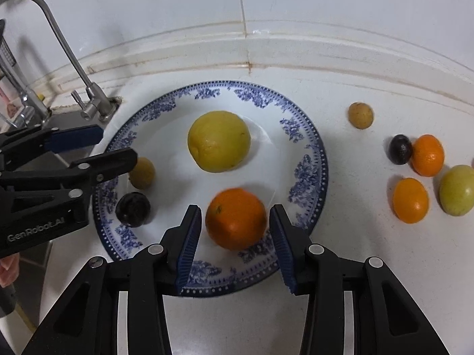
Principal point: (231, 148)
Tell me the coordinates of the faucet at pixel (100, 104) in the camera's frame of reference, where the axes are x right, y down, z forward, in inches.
(-8.1, -3.0, 10.3)
